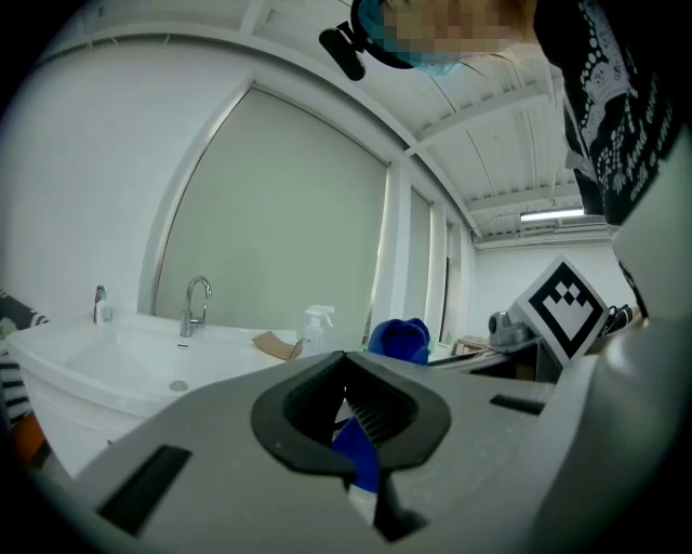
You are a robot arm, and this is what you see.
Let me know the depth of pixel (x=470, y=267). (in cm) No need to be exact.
282 centimeters
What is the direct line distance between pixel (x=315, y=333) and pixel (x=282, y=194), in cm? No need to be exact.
96 centimeters
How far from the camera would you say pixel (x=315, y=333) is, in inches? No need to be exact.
17 inches
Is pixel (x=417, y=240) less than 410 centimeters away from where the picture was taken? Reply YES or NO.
YES
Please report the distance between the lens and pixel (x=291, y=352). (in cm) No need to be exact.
58 centimeters
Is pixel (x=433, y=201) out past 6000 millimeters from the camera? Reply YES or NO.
NO
